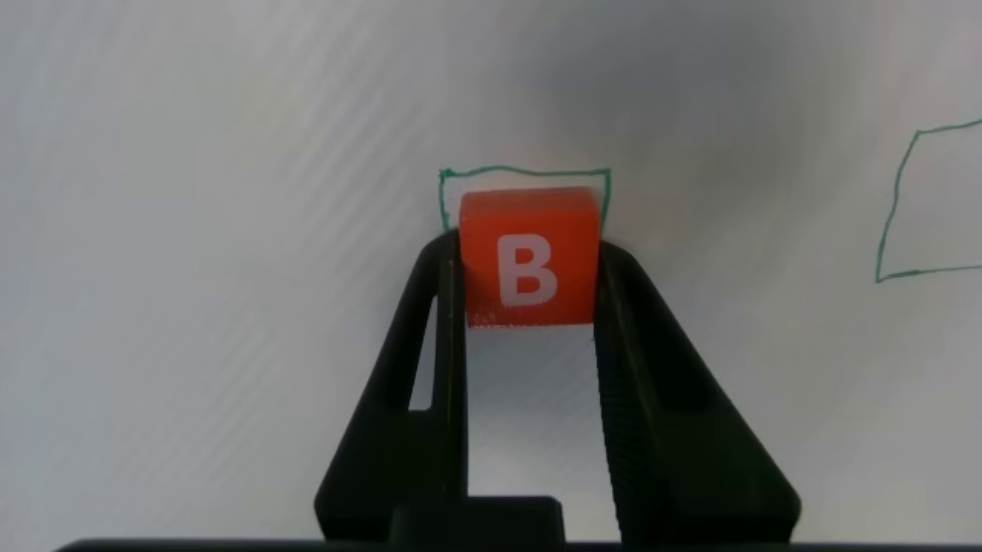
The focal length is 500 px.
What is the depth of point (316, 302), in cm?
13.0
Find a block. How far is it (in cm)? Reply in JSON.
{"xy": [530, 229], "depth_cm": 10.5}
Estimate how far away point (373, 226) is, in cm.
12.1
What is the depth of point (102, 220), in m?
0.118
